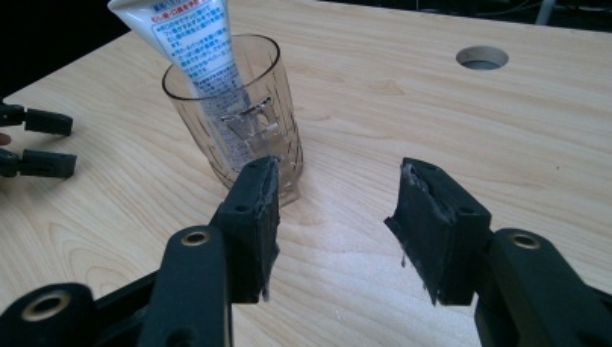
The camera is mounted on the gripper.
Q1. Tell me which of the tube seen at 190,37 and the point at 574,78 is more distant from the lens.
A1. The point at 574,78 sits farther back.

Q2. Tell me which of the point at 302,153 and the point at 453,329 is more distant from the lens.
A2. The point at 302,153 sits farther back.

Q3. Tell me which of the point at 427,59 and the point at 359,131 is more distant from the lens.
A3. The point at 427,59 sits farther back.

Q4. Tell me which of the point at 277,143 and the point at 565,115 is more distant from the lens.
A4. The point at 565,115 sits farther back.

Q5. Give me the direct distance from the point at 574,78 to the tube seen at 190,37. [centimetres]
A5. Around 32.6 centimeters.

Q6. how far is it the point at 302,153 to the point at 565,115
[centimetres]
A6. Just about 21.8 centimeters.

